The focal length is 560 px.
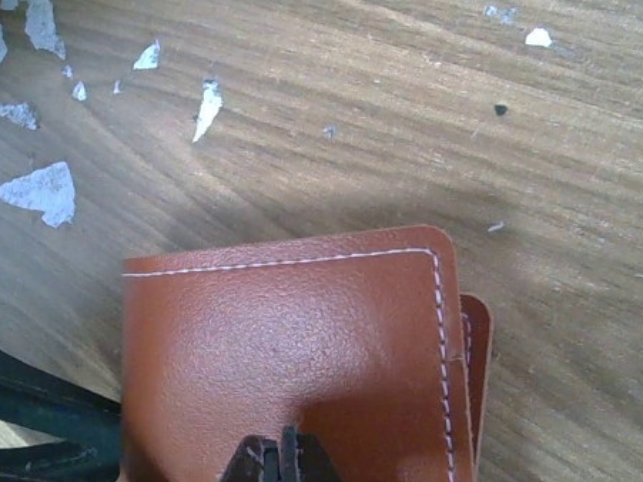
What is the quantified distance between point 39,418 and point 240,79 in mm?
89

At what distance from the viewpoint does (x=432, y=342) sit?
0.296 ft

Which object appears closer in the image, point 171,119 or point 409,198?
point 409,198

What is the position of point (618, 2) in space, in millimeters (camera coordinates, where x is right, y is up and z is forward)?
(50, 40, 100)

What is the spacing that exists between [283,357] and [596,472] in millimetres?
57

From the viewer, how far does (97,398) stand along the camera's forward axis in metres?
0.123

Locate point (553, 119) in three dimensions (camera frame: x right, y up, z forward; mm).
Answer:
(41, 21, 103)

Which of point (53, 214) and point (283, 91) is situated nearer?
point (283, 91)

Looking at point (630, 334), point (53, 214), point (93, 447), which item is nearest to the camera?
point (630, 334)

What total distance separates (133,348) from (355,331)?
1.97 inches

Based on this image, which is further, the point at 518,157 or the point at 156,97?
the point at 156,97

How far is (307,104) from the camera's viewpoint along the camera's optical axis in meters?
0.122

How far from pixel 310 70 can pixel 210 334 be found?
0.060 metres

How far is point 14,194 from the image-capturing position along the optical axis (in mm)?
160

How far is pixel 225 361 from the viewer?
0.103 metres

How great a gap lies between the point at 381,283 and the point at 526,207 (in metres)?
0.031

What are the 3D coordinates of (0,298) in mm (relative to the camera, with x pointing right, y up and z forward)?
(-97, -17, 160)

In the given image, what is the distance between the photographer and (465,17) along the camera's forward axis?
110 millimetres

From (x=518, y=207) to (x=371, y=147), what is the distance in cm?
3.1

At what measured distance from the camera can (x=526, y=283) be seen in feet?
0.335

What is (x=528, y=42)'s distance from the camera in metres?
0.105

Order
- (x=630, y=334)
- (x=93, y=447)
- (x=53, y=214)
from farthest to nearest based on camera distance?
(x=53, y=214), (x=93, y=447), (x=630, y=334)

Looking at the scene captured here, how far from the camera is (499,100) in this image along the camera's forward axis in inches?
4.19
